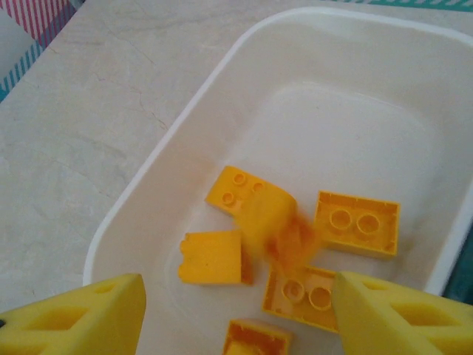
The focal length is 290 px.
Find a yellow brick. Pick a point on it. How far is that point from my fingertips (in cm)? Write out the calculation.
Where the fingertips would meet: at (237, 288), depth ≈ 9.3 cm
Yellow brick: at (216, 258), depth ≈ 17.9 cm
Forward = object depth - fingertip depth = 17.9 - 9.3 = 8.6 cm
Right of the fingertips ≈ -1.2 cm
Down from the fingertips ≈ 1.4 cm
Straight-line distance = sqrt(forward^2 + right^2 + down^2) = sqrt(8.6^2 + (-1.2)^2 + 1.4^2) = 8.8 cm
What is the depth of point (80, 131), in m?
0.30
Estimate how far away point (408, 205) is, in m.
0.19
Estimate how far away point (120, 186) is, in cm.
26.2
